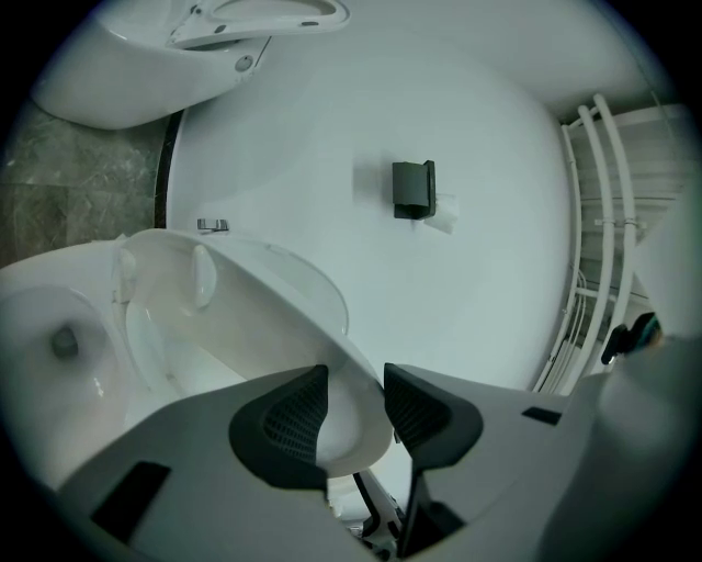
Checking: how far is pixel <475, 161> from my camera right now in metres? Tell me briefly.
Looking through the camera, pixel <475, 161> is about 0.521 m away.
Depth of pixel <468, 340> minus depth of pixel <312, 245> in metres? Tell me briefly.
The range offset of pixel <468, 340> beyond pixel <312, 245> is 0.162 m.
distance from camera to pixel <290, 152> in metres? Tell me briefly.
In camera coordinates, pixel <290, 152> has a depth of 0.460 m.
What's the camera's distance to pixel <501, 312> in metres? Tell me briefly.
The image puts pixel <501, 312> at a depth of 0.696 m.
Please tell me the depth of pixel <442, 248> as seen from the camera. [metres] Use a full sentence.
The estimated depth of pixel <442, 248> from the camera is 0.587 m.
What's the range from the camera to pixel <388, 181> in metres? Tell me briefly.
Along the camera's viewing axis, pixel <388, 181> is 0.516 m out.
